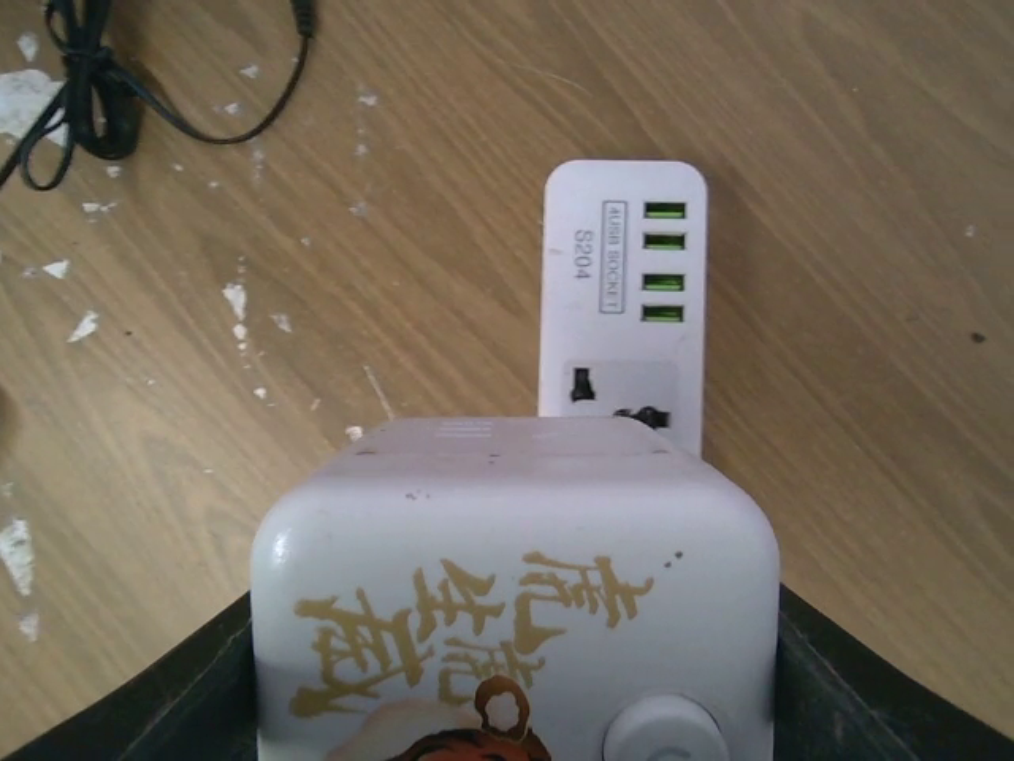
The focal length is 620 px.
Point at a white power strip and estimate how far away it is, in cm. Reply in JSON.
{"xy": [625, 222], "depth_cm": 18.5}
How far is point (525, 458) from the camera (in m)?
0.077
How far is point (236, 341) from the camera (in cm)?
22.4
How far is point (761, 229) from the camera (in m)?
0.212
